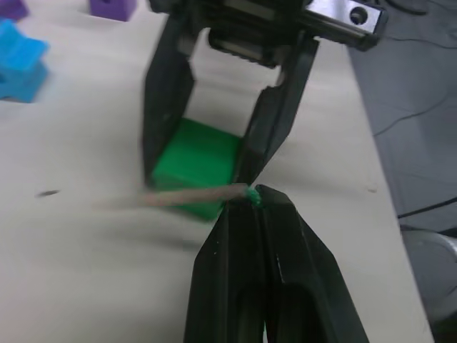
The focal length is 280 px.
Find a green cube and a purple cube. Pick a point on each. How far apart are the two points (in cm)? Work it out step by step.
Green cube: pixel (197, 160), depth ≈ 11.1 cm
Purple cube: pixel (118, 10), depth ≈ 21.4 cm
Gap across the image ≈ 13.9 cm
Depth gap = 21.4 - 11.1 = 10.3 cm
Straight-line distance = √(gap across the image² + depth gap²) = √(13.9² + 10.3²) = 17.3 cm
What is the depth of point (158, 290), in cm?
10.4
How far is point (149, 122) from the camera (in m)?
0.109
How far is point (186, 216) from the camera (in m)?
0.125
